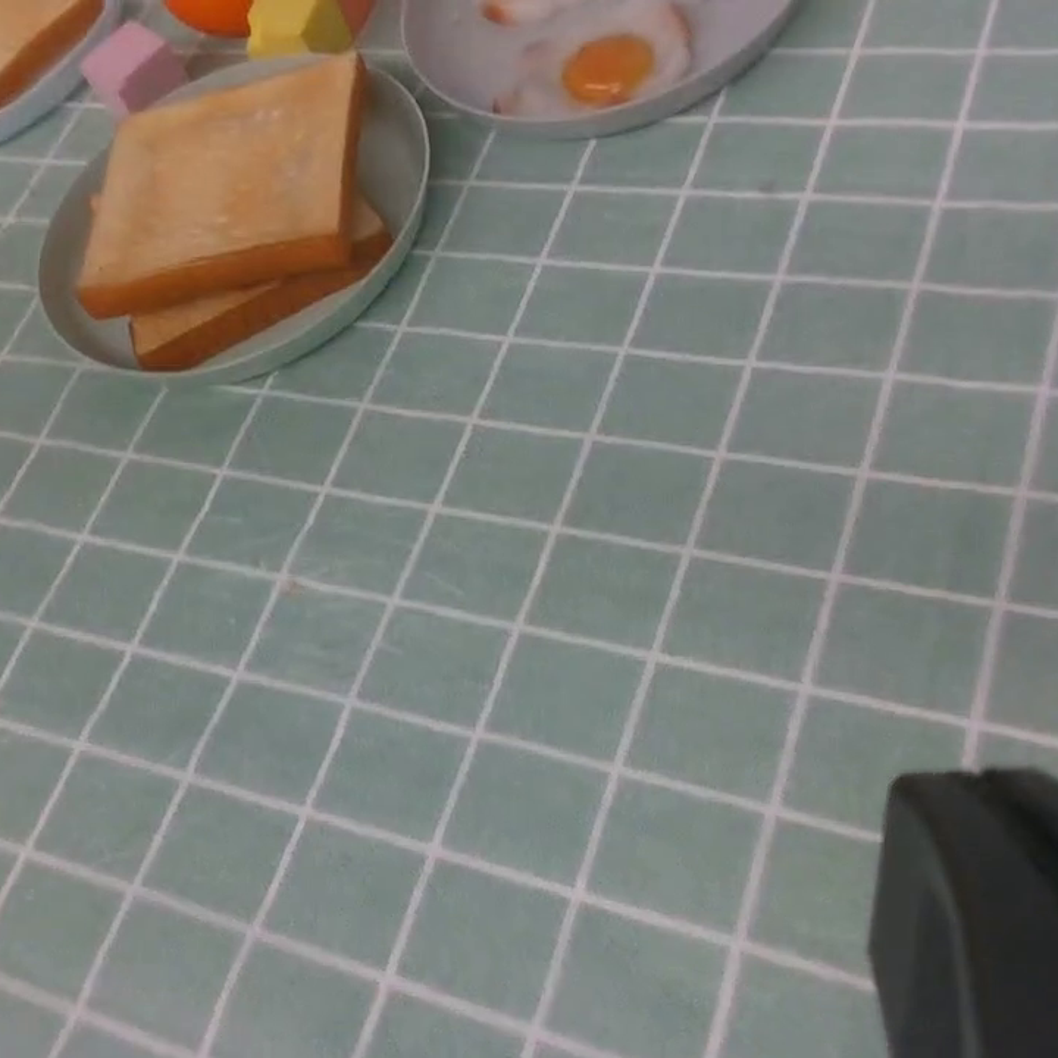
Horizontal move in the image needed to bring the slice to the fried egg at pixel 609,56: right.
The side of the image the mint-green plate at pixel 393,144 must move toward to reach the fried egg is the right.
